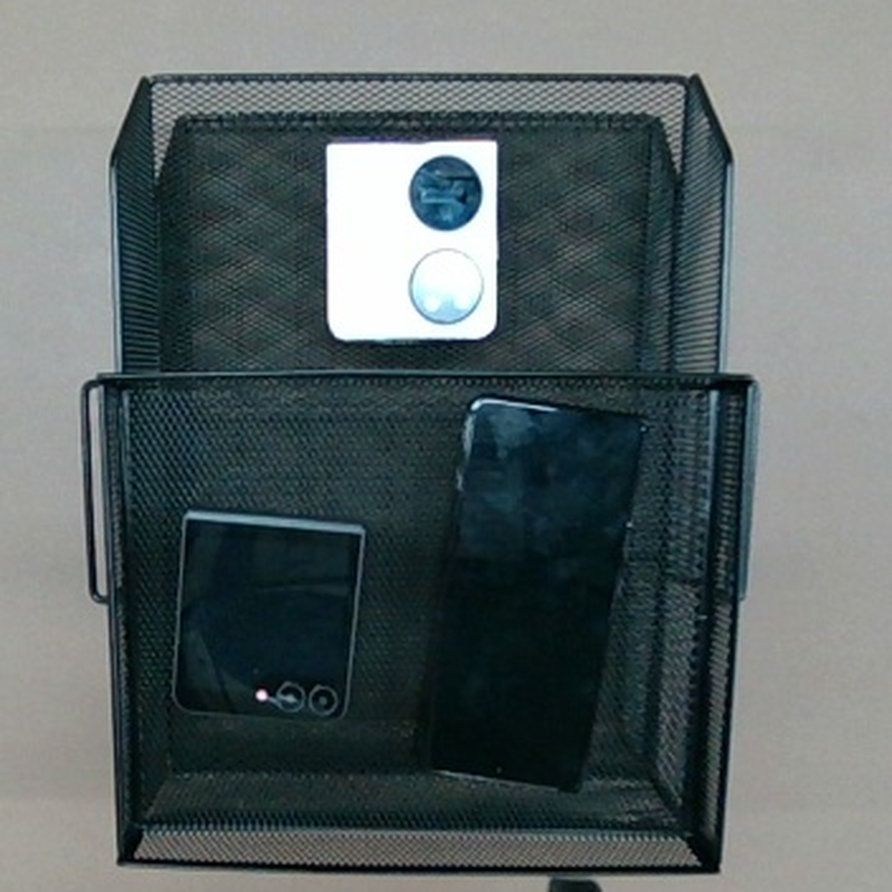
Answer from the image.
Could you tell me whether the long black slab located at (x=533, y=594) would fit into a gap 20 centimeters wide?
yes
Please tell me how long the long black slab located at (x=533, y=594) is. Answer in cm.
15.9 centimeters
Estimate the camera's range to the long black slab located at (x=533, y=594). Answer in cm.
40.5 centimeters
